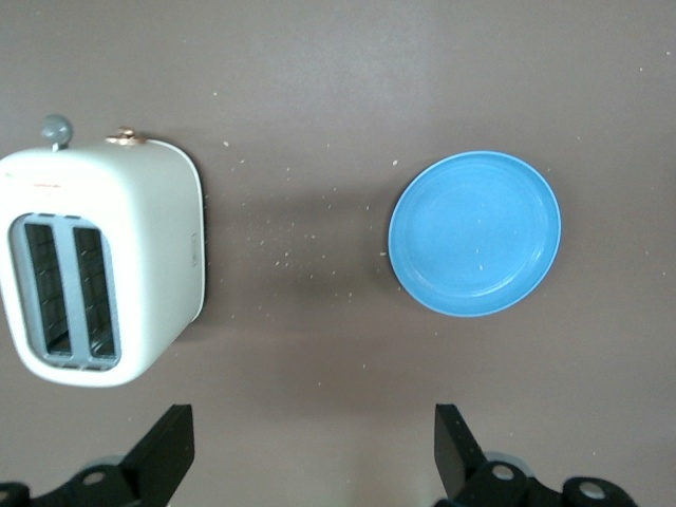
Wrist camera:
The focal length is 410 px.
Is the empty blue plate @ (475, 232) too wide to fit between gripper fingers opened all the way to 40 centimeters?
Answer: no
If the robot picked up the cream toaster, would it need to carry it left or right to reach the empty blue plate @ (475, 232)?
Answer: right
